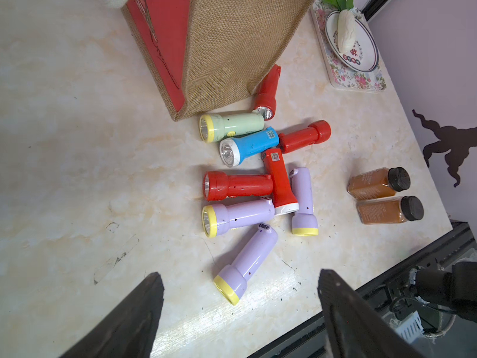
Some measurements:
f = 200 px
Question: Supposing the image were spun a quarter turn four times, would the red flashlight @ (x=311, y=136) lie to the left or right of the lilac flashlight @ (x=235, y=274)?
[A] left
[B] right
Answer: B

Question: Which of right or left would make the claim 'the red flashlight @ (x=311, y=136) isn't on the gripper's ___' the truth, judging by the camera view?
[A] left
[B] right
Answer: A

